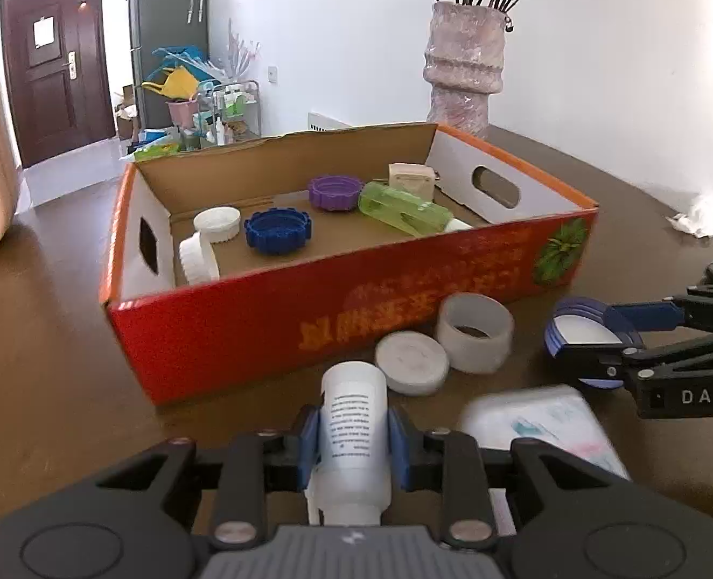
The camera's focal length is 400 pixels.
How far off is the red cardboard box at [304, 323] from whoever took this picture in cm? around 19.9 centimetres
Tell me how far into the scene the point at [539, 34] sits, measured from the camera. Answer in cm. around 61.9 centimetres
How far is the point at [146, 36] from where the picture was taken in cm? around 212.4 centimetres
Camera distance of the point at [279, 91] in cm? around 168.2 centimetres
